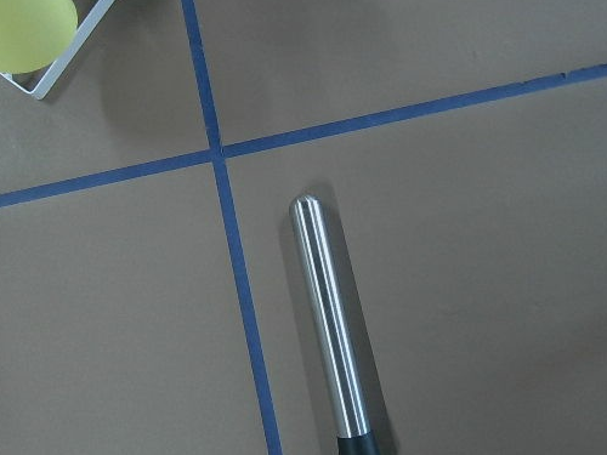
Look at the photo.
**Question:** What distance is the surface at (431, 89) from the camera at?
[A] 42.7 centimetres
[B] 139.4 centimetres
[C] 77.2 centimetres
**Answer:** [A]

**Question:** Depth of the surface at (149, 159) from the viewer?
[A] 23.6 centimetres
[B] 43.5 centimetres
[C] 80.3 centimetres
**Answer:** [B]

**Question:** What's the depth of the surface at (375, 131) in this frame?
[A] 74.2 centimetres
[B] 24.5 centimetres
[C] 14.1 centimetres
[D] 42.6 centimetres
**Answer:** [D]

**Question:** Roughly how far is the surface at (149, 159) from the surface at (86, 334) in the actual scene?
[A] 29.1 centimetres
[B] 14.1 centimetres
[C] 60.2 centimetres
**Answer:** [B]

**Question:** Less than 20 centimetres from the camera: is that where the surface at (529, 248) is?
[A] No
[B] Yes
**Answer:** [A]

**Question:** How far does the camera sit from the surface at (256, 188)?
[A] 42.8 centimetres
[B] 89.2 centimetres
[C] 20.5 centimetres
**Answer:** [A]

**Question:** What's the range from the camera to the surface at (529, 333)?
[A] 40.4 centimetres
[B] 67.1 centimetres
**Answer:** [A]

